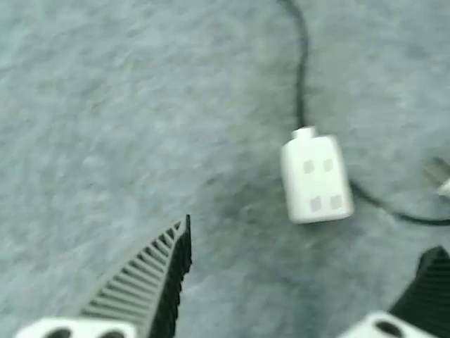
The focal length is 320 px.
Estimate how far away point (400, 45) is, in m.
0.227
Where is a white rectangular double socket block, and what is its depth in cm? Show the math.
Location: (313, 165)
Edges: (308, 127), (322, 220)
Size in the image = √((322 − 308)² + (220 − 127)²) = 94 px
Physical size ≈ 5.4 cm
Distance = focal length × physical size / size in the image = 320 × 5.4 / 94 = 18.4 cm
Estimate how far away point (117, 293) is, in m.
0.085
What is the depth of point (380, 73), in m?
0.221
